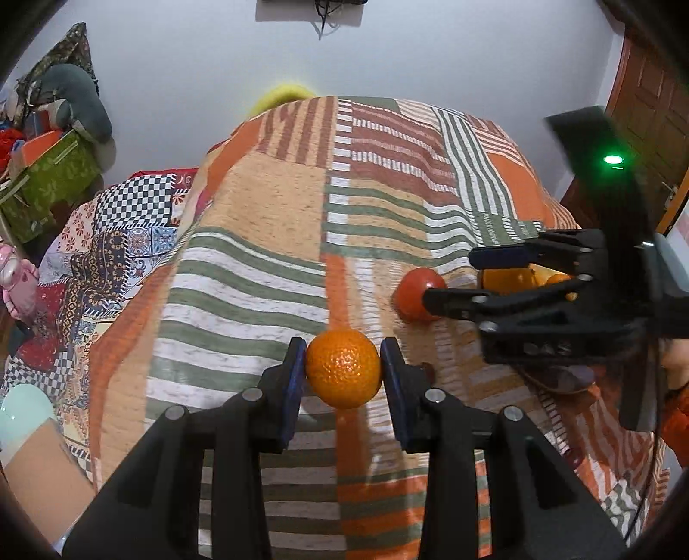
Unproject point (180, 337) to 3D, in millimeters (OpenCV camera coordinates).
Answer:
(-96, 35, 130)

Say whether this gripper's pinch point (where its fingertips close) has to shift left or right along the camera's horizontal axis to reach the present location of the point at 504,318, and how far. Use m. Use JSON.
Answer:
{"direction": "right", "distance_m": 0.074}

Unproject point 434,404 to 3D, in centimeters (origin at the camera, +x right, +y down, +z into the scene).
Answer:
(2.9, 4.1, 7.5)

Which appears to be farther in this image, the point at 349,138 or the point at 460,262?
the point at 349,138

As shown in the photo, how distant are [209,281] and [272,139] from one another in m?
0.197

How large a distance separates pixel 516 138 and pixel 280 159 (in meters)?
1.656

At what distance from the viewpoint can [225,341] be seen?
149 millimetres

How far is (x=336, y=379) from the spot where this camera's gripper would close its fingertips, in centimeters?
2.9

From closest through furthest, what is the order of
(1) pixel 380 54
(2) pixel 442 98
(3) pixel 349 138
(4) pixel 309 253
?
1. (4) pixel 309 253
2. (3) pixel 349 138
3. (1) pixel 380 54
4. (2) pixel 442 98

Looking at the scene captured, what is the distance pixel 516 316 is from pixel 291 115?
0.340 metres

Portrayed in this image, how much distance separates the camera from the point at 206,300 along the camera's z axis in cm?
15.3

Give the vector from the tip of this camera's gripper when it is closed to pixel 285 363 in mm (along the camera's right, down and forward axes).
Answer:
(-24, 0, -28)

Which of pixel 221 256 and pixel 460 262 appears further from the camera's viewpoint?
pixel 460 262

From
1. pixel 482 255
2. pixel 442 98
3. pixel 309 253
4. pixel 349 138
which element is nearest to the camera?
pixel 482 255

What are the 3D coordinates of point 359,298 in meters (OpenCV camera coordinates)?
(0.013, 0.017, 0.228)

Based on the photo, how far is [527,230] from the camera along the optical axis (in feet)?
1.092

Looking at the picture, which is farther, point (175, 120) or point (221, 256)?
point (175, 120)

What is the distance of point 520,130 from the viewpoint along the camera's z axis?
1.169 meters

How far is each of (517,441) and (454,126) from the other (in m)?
0.550

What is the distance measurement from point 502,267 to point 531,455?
6.39 inches

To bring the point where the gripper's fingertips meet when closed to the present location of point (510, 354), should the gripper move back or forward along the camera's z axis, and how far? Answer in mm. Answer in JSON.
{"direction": "back", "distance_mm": 33}

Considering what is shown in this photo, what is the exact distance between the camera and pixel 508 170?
0.406 metres

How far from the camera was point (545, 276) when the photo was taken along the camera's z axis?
205 millimetres

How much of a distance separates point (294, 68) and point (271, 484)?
1.202 m

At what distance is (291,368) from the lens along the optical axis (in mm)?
98

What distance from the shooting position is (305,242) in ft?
0.786

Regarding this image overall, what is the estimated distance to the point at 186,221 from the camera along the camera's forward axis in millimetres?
359
